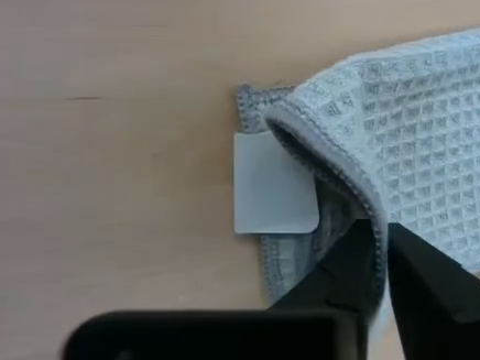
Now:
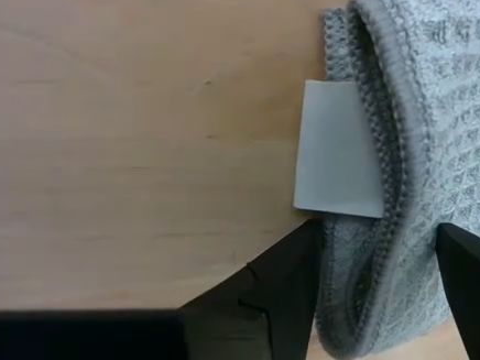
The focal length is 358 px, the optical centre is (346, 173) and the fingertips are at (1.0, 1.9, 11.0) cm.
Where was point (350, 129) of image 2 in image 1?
[275, 167]
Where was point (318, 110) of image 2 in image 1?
[246, 157]
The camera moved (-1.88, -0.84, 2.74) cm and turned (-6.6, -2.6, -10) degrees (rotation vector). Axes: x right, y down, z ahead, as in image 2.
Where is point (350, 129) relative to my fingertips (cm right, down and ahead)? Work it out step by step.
Match in image 1: (275, 167)
Lens distortion: small
Without the rotation = (275, 167) rotated by (6.6, 2.6, 10) degrees = (297, 115)
Disparity in x = 297 - 350 = -53 px
Pixels from centre = 297 - 346 = -49 px
Depth = (focal length · move right - pixels from centre · move ahead) / disparity = (358 · (-1.88) - (-49) · 2.74) / (-53) = (-673.04 - (-134.26)) / (-53) = -538.78 / (-53) = 10.2 cm
Right of the camera = (x - centre x) · depth / focal length = (350 - 346) · 10.2 / 358 = 0.1 cm
Down from the camera = (y - centre y) · depth / focal length = (129 - 173) · 10.2 / 358 = -1.3 cm
From the fingertips = (right, down, depth) - fingertips = (0.1, -1.3, 10.2) - (1.0, 1.9, 11.0) = (-0.9, -3.2, -0.8) cm
Is that point where the fingertips would close? no
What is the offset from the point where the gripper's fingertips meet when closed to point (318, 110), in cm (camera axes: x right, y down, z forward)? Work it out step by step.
Match in image 1: (246, 157)
Lens distortion: small
Without the rotation = (246, 157) rotated by (6.6, 2.6, 10) degrees = (270, 100)
Disparity in x = 270 - 318 = -48 px
Pixels from centre = 270 - 346 = -76 px
Depth = (focal length · move right - pixels from centre · move ahead) / disparity = (358 · (-1.88) - (-76) · 2.74) / (-48) = (-673.04 - (-208.24)) / (-48) = -464.8 / (-48) = 9.7 cm
Right of the camera = (x - centre x) · depth / focal length = (318 - 346) · 9.7 / 358 = -0.8 cm
Down from the camera = (y - centre y) · depth / focal length = (110 - 173) · 9.7 / 358 = -1.7 cm
From the fingertips = (right, down, depth) - fingertips = (-0.8, -1.7, 9.7) - (1.0, 1.9, 11.0) = (-1.8, -3.6, -1.3) cm
Is that point where the fingertips would close? no
